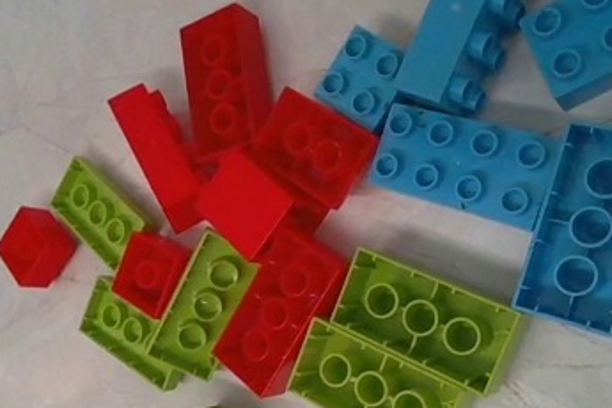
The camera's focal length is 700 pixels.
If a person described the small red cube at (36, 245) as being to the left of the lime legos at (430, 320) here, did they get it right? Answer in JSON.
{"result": "yes"}

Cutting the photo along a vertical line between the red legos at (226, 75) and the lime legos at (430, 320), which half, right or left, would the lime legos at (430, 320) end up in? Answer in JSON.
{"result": "right"}

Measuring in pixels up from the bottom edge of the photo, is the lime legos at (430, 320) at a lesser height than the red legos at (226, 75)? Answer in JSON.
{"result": "yes"}

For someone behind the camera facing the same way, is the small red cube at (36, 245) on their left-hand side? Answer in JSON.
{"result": "yes"}

